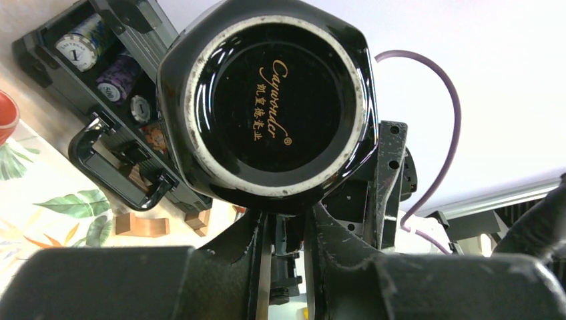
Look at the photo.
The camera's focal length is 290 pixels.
Point (23, 157) has a depth from the camera of 0.295 metres.
Looking through the camera, point (72, 237) is about 0.319 metres away.
From where the picture was taken, point (144, 53) is about 0.322 metres away.
From the viewpoint, point (438, 156) is farther than point (149, 69) by approximately 0.438 metres.
The camera's distance to point (93, 105) comes out to 0.344 metres.
The z-distance from the camera to point (538, 148) is 0.727 metres.
The distance of point (438, 156) from point (538, 148) is about 0.242 metres.
